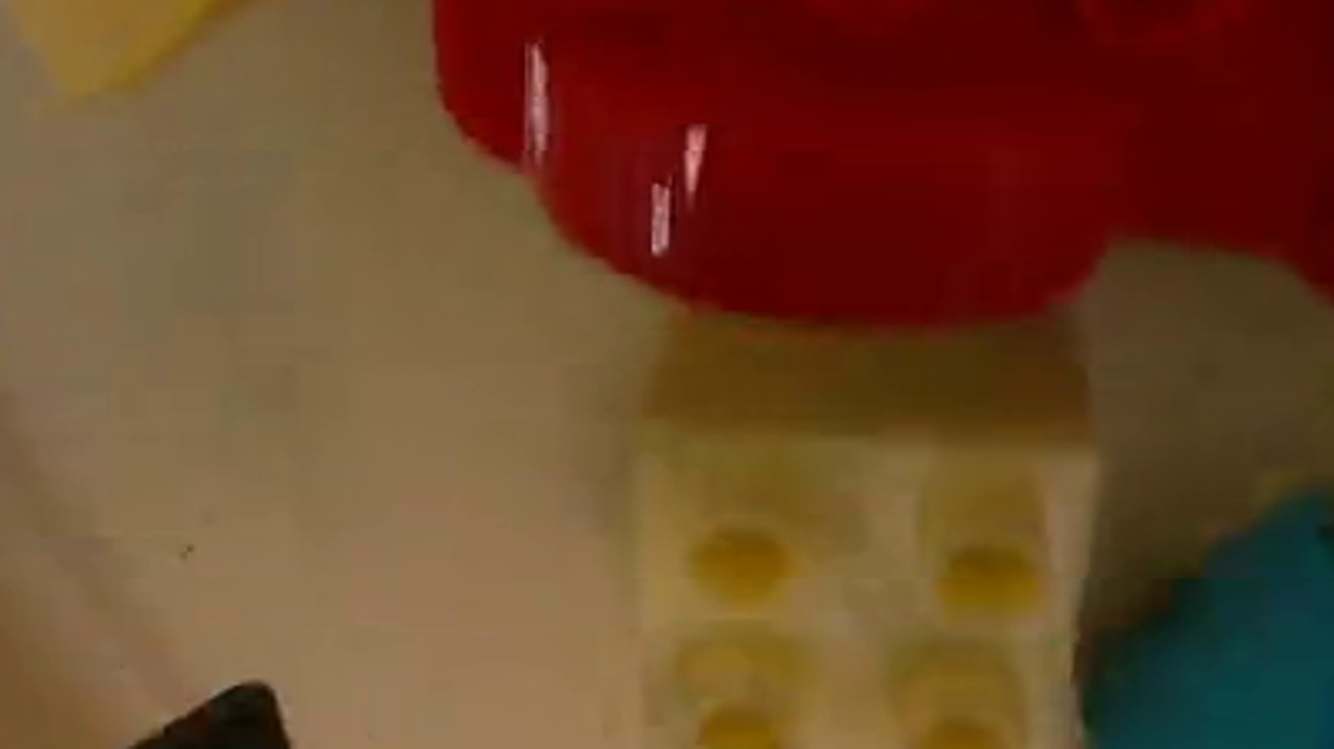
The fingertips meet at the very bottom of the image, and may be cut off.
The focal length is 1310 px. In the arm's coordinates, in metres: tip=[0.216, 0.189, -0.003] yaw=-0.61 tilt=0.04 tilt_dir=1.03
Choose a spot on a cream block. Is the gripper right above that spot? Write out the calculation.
Cream block: pixel (860, 610)
Spot straight below the gripper: (864, 711)
Offset right in the picture: about 0.000 m
Offset up in the picture: about 0.009 m
Picture right, in the arm's axes = (cos(yaw), sin(yaw)) = (cos(-0.61), sin(-0.61)) = (0.820, -0.573)
Picture up, in the arm's axes = (-sin(yaw), cos(yaw)) = (0.573, 0.820)
Move = offset right * picture right + offset up * picture up = 0.000 * (0.820, -0.573) + 0.009 * (0.573, 0.820) = (0.005, 0.007) m
Target = tip + move = (0.216, 0.189) + (0.005, 0.007) = (0.221, 0.196) m
Distance to move = sqrt(0.005^2 + 0.007^2) = 0.009 m
Lined up (within 0.02 m)? 0.009 < 0.02, so yes
